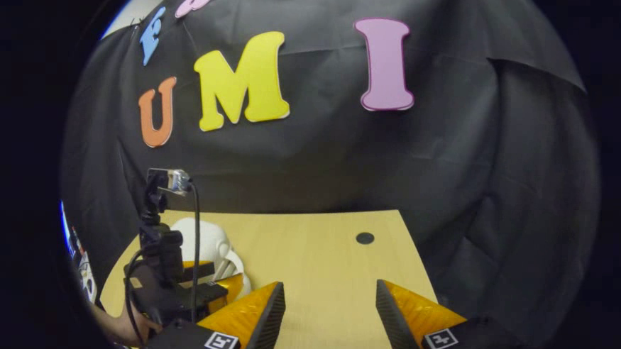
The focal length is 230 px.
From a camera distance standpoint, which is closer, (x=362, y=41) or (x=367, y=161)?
(x=362, y=41)

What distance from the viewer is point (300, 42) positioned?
22.22 inches

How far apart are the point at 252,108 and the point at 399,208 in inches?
25.36

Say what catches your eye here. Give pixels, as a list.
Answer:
- white vr headset [205, 245]

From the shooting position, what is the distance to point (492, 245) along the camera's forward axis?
25.78 inches

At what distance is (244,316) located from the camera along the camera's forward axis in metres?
0.098

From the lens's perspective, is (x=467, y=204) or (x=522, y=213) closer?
(x=522, y=213)

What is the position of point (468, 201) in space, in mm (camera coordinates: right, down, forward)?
(618, 113, 713)

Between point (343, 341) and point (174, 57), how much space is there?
3.880ft

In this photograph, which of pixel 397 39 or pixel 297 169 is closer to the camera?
pixel 397 39

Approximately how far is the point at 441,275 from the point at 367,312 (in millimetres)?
807

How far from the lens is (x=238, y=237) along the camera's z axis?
0.706m

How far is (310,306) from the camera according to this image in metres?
0.429

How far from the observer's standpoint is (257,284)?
1.657 ft

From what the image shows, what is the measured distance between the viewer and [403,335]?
72mm

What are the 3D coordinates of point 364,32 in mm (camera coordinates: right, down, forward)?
(141, -472, 511)

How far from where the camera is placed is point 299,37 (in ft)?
1.832

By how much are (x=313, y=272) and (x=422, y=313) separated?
0.495 m
